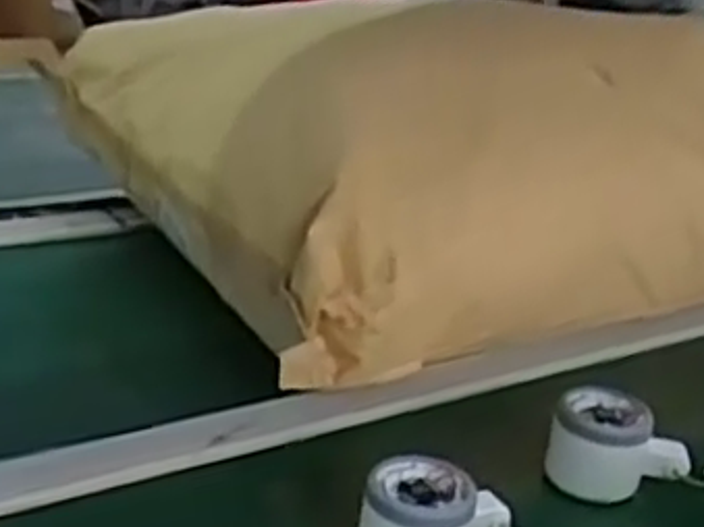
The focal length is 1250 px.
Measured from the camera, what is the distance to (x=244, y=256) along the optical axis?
2.759 ft

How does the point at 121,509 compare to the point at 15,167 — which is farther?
the point at 15,167

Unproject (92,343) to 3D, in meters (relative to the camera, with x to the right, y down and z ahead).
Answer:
(-0.188, 0.058, 0.904)

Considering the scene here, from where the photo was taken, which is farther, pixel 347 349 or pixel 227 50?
pixel 227 50

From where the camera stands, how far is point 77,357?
0.887 meters

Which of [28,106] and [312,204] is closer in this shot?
[312,204]

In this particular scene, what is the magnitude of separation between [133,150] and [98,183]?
7.44 inches

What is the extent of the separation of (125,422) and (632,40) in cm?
52.3

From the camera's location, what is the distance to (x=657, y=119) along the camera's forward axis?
3.218 ft

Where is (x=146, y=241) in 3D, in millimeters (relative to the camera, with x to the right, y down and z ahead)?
(-171, -18, 1041)

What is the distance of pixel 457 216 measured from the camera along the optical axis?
31.32 inches

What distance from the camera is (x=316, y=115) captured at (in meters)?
0.827

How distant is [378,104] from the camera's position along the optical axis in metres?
0.811

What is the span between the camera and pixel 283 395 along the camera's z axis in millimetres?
785

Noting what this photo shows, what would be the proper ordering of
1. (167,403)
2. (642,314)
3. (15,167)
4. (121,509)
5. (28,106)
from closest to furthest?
(121,509) → (167,403) → (642,314) → (15,167) → (28,106)

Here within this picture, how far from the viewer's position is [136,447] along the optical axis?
74.6 cm

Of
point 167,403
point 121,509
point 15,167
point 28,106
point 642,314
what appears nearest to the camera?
point 121,509

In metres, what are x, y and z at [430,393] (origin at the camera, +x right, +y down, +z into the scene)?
(0.053, 0.088, 0.841)

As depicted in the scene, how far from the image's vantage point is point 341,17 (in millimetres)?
956

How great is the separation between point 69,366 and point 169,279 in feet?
0.476

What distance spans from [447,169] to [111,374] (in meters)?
0.278

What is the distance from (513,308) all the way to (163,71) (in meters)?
0.342

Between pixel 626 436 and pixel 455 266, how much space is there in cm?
15.4
